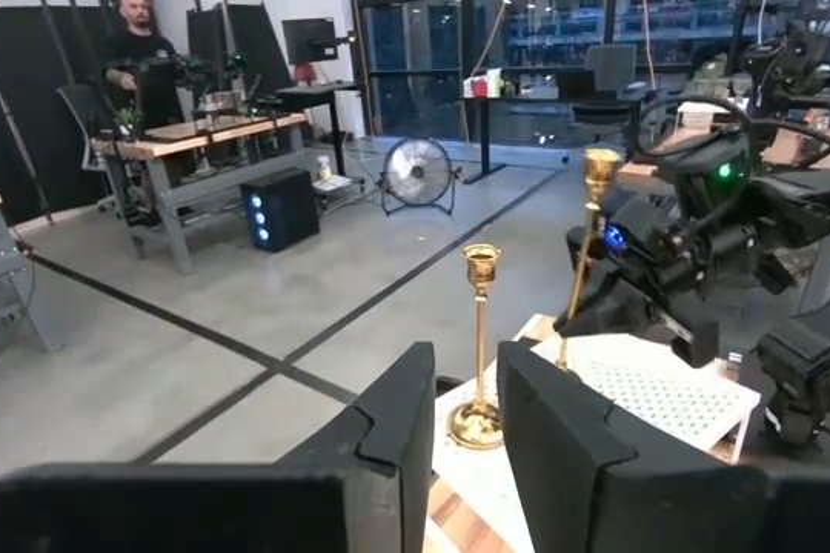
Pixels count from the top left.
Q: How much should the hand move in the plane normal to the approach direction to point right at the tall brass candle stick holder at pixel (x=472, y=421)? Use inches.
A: right by 1.6 in and down by 10.0 in
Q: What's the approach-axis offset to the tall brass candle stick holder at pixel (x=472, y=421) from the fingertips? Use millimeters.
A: 332 mm
